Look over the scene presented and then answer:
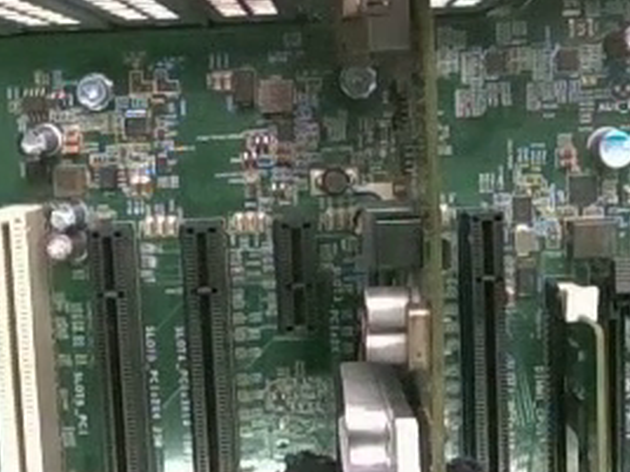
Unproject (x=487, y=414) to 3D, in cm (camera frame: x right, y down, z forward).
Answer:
(3.9, 4.0, 21.1)

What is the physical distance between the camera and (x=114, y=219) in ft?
0.685

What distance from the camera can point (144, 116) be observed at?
20.6 centimetres

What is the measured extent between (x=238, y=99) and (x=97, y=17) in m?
0.037

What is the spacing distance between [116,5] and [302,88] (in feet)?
0.165

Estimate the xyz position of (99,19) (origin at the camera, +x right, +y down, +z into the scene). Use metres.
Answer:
(-0.044, -0.044, 0.188)

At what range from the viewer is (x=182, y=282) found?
0.690ft

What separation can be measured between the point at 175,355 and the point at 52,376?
0.028 m

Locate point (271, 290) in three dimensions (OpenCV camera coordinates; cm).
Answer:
(-1.0, 1.2, 21.1)

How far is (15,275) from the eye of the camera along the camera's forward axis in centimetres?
19.8

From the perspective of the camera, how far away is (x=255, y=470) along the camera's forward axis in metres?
0.215

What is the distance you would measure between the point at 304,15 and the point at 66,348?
0.302 feet

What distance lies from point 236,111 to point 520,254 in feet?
0.234

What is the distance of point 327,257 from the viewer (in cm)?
20.9

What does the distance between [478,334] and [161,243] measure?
7.4 centimetres

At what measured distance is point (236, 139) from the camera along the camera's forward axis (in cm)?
20.7

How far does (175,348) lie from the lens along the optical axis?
212 millimetres

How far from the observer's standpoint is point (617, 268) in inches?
7.64
